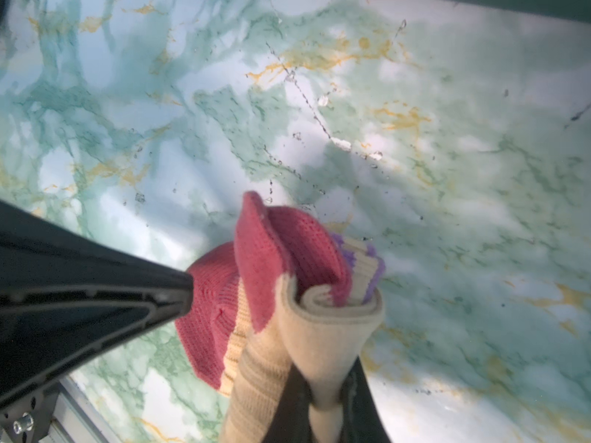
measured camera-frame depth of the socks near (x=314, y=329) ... 65 millimetres
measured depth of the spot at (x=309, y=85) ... 121 millimetres
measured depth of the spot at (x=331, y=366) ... 68 millimetres
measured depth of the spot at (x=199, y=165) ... 153 millimetres
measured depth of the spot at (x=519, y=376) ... 89 millimetres
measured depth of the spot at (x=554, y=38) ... 79 millimetres
